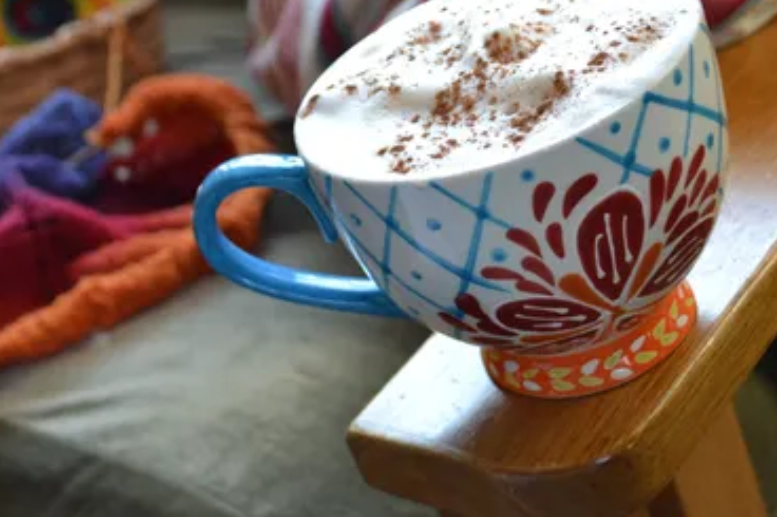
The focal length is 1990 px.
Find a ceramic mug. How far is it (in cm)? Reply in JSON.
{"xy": [524, 239], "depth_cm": 59.5}
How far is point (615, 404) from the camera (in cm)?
63.0
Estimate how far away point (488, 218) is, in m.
0.592
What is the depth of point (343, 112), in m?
0.630
